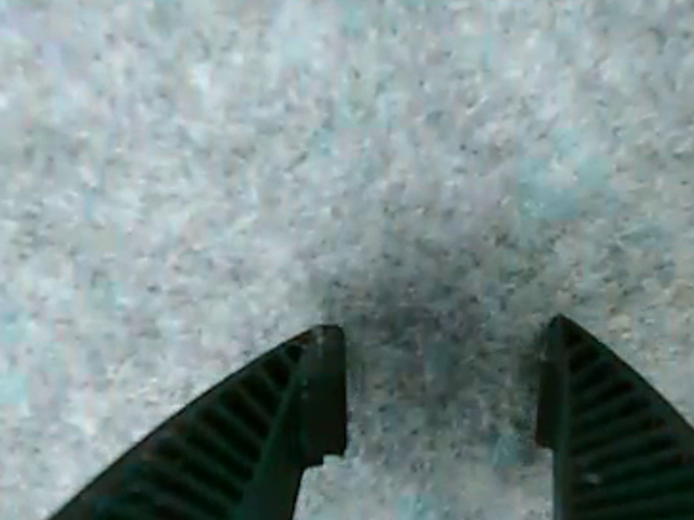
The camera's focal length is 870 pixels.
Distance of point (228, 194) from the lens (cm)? 11.4
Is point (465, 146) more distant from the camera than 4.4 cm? yes
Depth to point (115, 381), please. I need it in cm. 12.4
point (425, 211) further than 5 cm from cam yes
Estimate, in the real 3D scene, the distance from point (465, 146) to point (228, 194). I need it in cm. 3.1
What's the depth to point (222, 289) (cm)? 11.9
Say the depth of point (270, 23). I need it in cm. 10.5
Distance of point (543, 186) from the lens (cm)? 11.2
